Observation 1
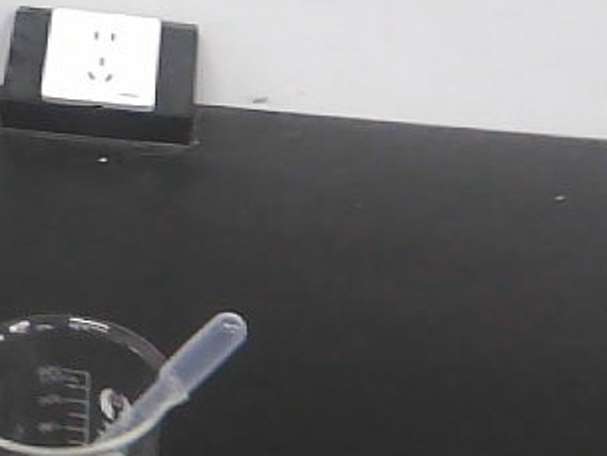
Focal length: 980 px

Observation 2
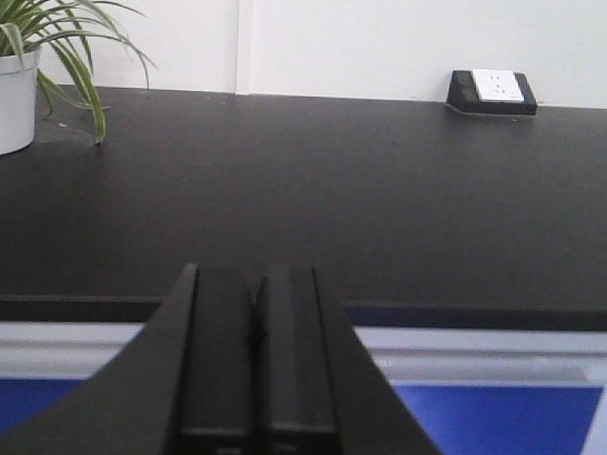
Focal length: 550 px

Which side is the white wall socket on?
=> right
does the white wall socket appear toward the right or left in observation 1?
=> left
